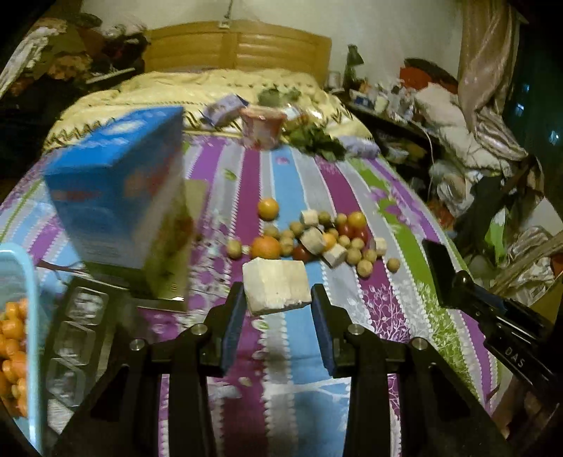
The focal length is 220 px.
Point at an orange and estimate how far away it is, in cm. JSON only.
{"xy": [268, 208], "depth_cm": 36.5}
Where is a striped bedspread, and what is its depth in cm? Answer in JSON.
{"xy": [278, 403], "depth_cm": 17.5}
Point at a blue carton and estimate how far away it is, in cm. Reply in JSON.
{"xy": [116, 186], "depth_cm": 11.2}
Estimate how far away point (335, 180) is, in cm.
50.6
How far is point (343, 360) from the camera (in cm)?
6.5
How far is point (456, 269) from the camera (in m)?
0.351
